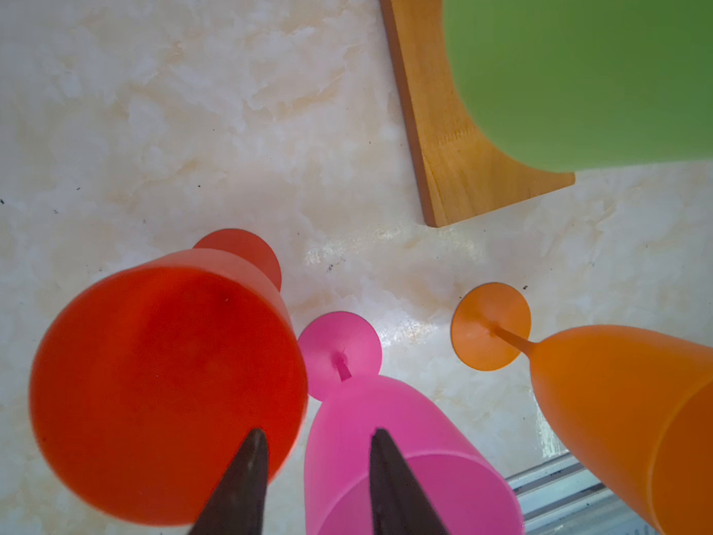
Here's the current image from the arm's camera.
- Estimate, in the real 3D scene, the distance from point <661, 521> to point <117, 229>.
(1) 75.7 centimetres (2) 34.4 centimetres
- (2)
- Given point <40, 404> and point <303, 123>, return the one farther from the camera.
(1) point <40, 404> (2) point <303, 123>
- (2)
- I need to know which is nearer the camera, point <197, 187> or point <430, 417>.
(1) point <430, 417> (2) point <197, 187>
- (1)
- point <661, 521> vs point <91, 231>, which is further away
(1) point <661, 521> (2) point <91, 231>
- (2)
